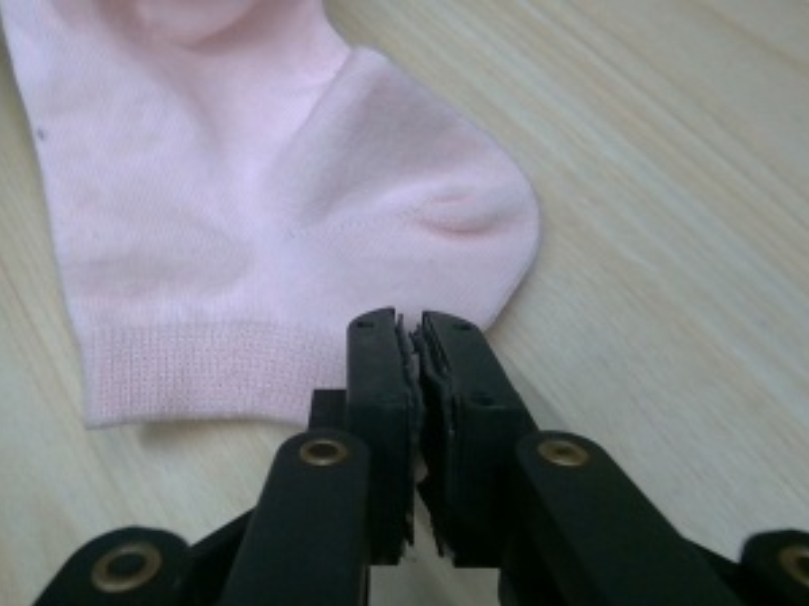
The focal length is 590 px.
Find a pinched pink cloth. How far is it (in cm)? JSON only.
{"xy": [280, 196], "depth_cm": 11.8}
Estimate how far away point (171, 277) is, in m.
0.109
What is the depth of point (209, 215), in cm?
11.7
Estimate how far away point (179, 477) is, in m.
0.116
